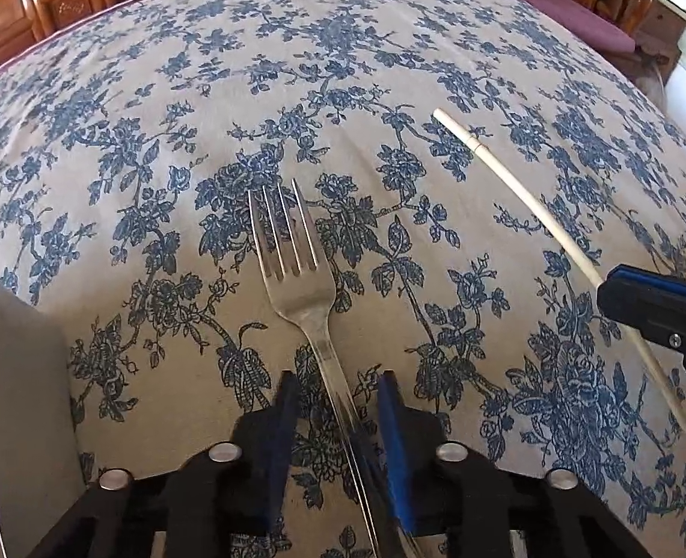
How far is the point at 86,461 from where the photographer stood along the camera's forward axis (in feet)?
0.355

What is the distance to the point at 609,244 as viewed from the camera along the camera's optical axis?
165 mm

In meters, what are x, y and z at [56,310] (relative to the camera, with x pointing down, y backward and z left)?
(0.014, -0.139, 0.138)

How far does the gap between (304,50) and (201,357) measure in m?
0.236

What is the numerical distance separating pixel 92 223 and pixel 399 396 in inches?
6.83

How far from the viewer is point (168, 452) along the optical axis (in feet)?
0.375

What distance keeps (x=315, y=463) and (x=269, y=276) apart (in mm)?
75

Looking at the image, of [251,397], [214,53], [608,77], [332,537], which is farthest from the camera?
[608,77]

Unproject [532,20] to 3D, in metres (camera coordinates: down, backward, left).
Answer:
(-0.322, -0.330, -0.235)

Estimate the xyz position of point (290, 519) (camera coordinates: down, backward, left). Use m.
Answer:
(0.081, -0.106, 0.018)

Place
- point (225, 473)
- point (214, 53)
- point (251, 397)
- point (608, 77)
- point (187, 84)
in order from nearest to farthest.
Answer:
point (225, 473)
point (251, 397)
point (187, 84)
point (214, 53)
point (608, 77)

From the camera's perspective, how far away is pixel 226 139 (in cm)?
19.1

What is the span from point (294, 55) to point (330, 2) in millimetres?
137

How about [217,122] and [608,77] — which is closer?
[217,122]

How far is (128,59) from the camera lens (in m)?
0.255

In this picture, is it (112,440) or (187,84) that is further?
(187,84)

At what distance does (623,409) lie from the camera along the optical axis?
12.3 cm

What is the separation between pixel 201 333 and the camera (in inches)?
5.41

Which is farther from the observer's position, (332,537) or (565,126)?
(565,126)

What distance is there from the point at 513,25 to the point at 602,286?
35.1 cm

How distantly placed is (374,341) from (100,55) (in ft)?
1.272

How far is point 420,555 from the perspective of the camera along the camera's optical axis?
0.324 feet

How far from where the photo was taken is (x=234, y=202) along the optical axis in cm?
16.7
